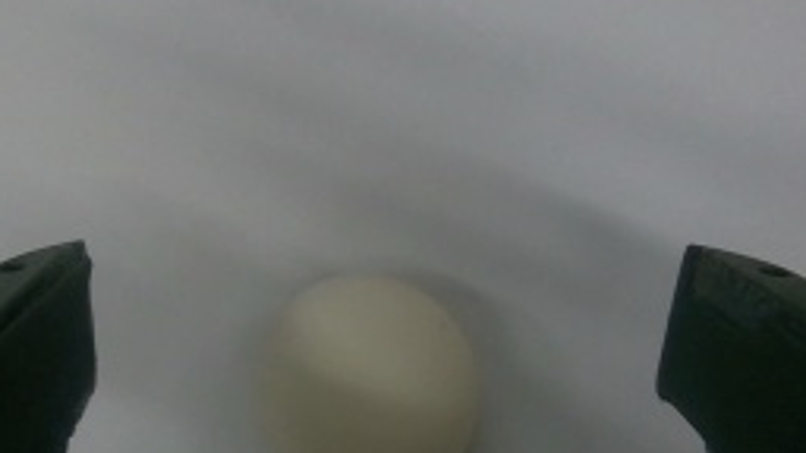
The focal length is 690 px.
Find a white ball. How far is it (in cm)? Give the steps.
Location: (366, 391)
Endpoints: (259, 390), (480, 390)
Size in the image = 480 − 259 = 221 px
Actual size ≈ 3.7 cm
Depth = focal length × actual size ÷ size in the image = 690 × 3.7 ÷ 221 = 11.6 cm
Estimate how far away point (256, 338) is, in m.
0.15
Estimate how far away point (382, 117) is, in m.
0.16
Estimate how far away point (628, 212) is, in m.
0.15
